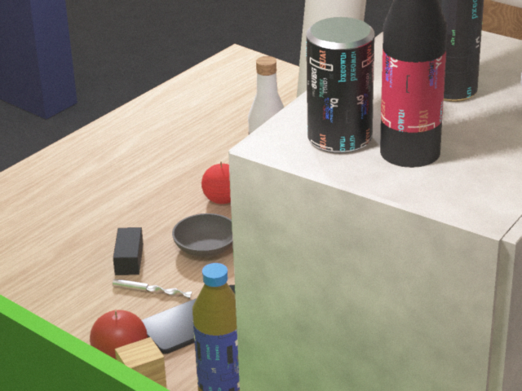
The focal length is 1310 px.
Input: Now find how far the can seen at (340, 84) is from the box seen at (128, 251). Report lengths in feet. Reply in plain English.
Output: About 2.3 ft, straight-line.
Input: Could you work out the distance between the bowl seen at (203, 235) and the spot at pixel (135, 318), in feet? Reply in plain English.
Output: Roughly 0.9 ft.
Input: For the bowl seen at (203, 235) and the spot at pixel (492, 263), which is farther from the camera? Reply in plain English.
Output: The bowl seen at (203, 235) is the farther one.
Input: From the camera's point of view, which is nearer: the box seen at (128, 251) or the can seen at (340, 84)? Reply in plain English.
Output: The can is in front.
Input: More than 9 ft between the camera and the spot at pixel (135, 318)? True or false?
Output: False.
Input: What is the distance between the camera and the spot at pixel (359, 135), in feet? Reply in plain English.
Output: Approximately 4.3 ft.
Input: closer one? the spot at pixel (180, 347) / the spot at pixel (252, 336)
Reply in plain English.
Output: Closer: the spot at pixel (252, 336)
